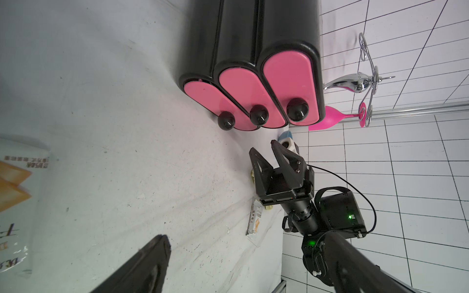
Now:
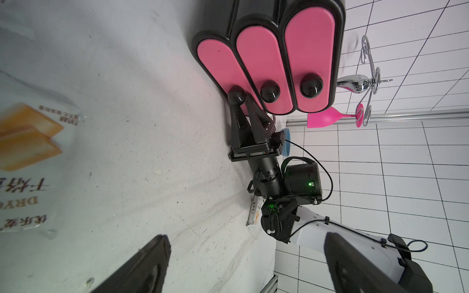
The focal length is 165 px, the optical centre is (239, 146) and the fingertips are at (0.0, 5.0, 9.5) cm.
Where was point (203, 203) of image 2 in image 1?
[195, 219]
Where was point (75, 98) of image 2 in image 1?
[47, 139]
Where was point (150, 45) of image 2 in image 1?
[127, 74]
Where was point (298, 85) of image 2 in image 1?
[285, 107]
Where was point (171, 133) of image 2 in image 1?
[155, 155]
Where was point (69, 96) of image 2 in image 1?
[40, 139]
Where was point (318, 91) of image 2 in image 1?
[305, 114]
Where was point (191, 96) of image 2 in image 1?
[176, 116]
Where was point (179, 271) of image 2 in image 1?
[169, 290]
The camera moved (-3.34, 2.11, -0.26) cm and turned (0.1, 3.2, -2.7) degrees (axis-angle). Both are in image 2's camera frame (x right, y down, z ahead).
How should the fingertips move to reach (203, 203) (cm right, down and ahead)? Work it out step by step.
Match in image 1: (195, 219)
Lens distortion: small
Corrected for the turn = (195, 219) rotated by (-0.1, -3.2, 2.7) degrees = (181, 218)
Shift in x = 181 - 203 = -22 px
Pixels from centre = 181 - 239 = -58 px
Depth = (focal length · move right - pixels from centre · move ahead) / shift = (165 · (-3.34) - (-58) · (-0.26)) / (-22) = (-551.1 - 15.08) / (-22) = -566.18 / (-22) = 25.7 cm
Right of the camera ≈ -5.7 cm
Down from the camera ≈ 8.3 cm
From the fingertips = (right, down, depth) - fingertips = (-5.7, 8.3, 25.7) - (0.0, 5.0, 9.5) = (-5.7, 3.3, 16.2) cm
Between the fingers? no
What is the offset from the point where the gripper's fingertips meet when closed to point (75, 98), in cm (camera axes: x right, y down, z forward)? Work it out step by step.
Match in image 1: (47, 139)
Lens distortion: small
Corrected for the turn = (47, 139) rotated by (-0.1, -3.2, 2.7) degrees = (24, 129)
Shift in x = 24 - 75 = -51 px
Pixels from centre = 24 - 239 = -215 px
Depth = (focal length · move right - pixels from centre · move ahead) / shift = (165 · (-3.34) - (-215) · (-0.26)) / (-51) = (-551.1 - 55.9) / (-51) = -607 / (-51) = 11.9 cm
Right of the camera ≈ -12.0 cm
Down from the camera ≈ -3.3 cm
From the fingertips = (right, down, depth) - fingertips = (-12.0, -3.3, 11.9) - (0.0, 5.0, 9.5) = (-12.0, -8.3, 2.4) cm
Between the fingers? no
